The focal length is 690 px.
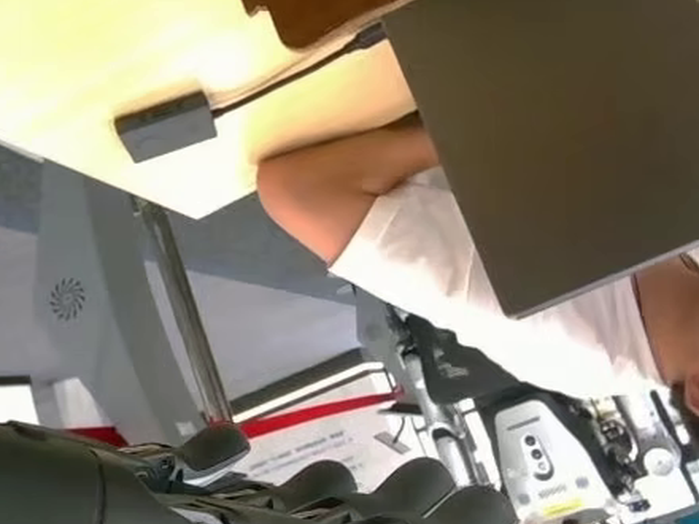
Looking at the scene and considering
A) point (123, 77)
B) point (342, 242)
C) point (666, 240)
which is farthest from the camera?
point (342, 242)

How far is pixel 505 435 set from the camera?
6.465ft

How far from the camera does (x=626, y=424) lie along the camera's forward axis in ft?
6.427

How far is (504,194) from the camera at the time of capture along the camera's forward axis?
0.344 m

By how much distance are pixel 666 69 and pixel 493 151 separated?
0.296 feet

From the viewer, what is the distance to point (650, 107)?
331mm

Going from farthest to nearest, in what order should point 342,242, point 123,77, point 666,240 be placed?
point 342,242 → point 123,77 → point 666,240

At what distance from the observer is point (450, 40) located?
15.36 inches

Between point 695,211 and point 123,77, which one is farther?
point 123,77

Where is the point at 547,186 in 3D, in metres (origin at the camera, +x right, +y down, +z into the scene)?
(0.096, -0.037, 0.336)

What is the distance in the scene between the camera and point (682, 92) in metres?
0.328

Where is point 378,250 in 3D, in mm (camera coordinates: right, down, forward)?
(26, -11, 624)

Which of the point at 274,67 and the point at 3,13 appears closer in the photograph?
the point at 3,13

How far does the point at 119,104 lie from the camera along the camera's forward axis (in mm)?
485

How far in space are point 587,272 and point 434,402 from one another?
6.136 ft

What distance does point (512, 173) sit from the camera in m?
0.346

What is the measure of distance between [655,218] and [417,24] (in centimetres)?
18.0

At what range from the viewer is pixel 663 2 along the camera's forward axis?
0.348m

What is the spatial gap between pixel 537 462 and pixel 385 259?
4.863ft

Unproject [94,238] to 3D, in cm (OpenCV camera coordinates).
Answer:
(-58.1, -5.3, 153.2)

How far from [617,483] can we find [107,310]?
1.405m

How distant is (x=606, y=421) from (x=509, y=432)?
11.01 inches

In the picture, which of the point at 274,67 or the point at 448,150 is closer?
the point at 448,150
